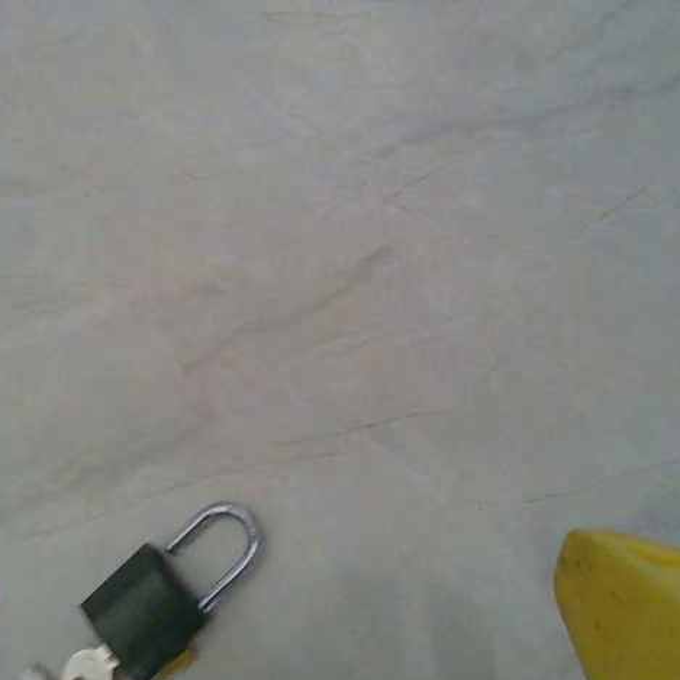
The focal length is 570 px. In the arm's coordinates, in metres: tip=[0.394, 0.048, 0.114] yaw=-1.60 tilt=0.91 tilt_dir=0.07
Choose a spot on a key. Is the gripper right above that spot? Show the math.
Key: at (86, 672)
Where the gripper would land: (308, 590)
Gap right in the picture ~ -0.070 m
Gap up in the picture ~ -0.024 m
Picture right, in the arm's axes = (cos(yaw), sin(yaw)) = (cos(-1.60), sin(-1.60)) = (-0.029, -1.000)
Picture up, in the arm's axes = (-sin(yaw), cos(yaw)) = (1.000, -0.029)
Move = gap right * picture right + gap up * picture up = -0.070 * (-0.029, -1.000) + (-0.024) * (1.000, -0.029) = (-0.022, 0.071) m
Target = tip + move = (0.394, 0.048) + (-0.022, 0.071) = (0.372, 0.119) m
Distance to move = sqrt((-0.022)**2 + 0.071**2) = 0.074 m
Lined up (within 0.02 m)? 0.074 >= 0.02, so no
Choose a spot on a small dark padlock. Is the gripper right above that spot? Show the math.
Small dark padlock: at (139, 614)
Where the gripper would land: (308, 590)
Gap right in the picture ~ -0.050 m
Gap up in the picture ~ -0.007 m
Picture right, in the arm's axes = (cos(yaw), sin(yaw)) = (cos(-1.60), sin(-1.60)) = (-0.029, -1.000)
Picture up, in the arm's axes = (-sin(yaw), cos(yaw)) = (1.000, -0.029)
Move = gap right * picture right + gap up * picture up = -0.050 * (-0.029, -1.000) + (-0.007) * (1.000, -0.029) = (-0.006, 0.050) m
Target = tip + move = (0.394, 0.048) + (-0.006, 0.050) = (0.388, 0.098) m
Distance to move = sqrt((-0.006)**2 + 0.050**2) = 0.050 m
Lined up (within 0.02 m)? 0.050 >= 0.02, so no
